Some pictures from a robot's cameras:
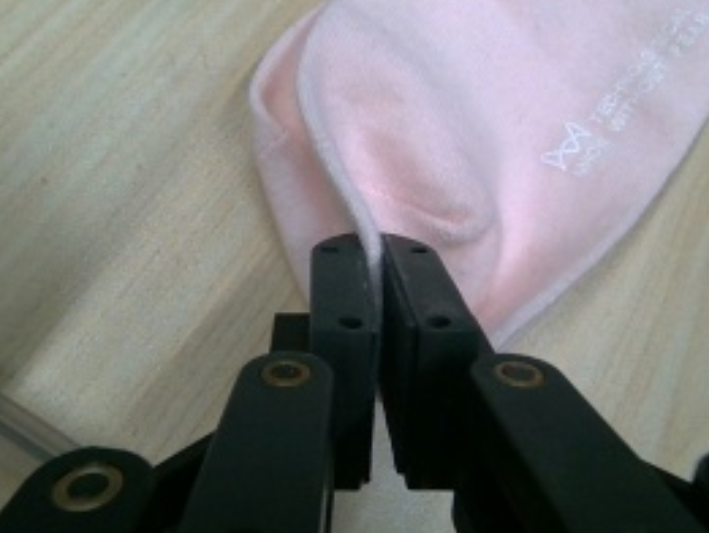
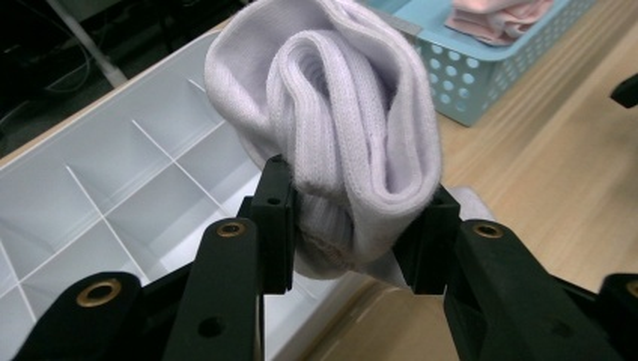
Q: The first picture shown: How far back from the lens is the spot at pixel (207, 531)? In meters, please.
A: 0.049 meters.
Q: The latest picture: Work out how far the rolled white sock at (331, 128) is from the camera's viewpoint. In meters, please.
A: 0.081 meters.
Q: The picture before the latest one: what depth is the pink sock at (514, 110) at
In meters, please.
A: 0.126 meters.
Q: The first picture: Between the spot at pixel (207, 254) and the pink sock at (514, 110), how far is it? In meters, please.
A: 0.070 meters.
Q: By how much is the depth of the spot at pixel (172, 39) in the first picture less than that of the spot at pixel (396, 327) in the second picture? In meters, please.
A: 0.091 meters.
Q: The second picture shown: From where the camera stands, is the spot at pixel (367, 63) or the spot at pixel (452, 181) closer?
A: The spot at pixel (367, 63).
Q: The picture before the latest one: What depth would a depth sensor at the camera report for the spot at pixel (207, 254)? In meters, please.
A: 0.114 meters.
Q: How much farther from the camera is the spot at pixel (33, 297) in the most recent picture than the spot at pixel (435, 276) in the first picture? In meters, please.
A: 0.121 meters.
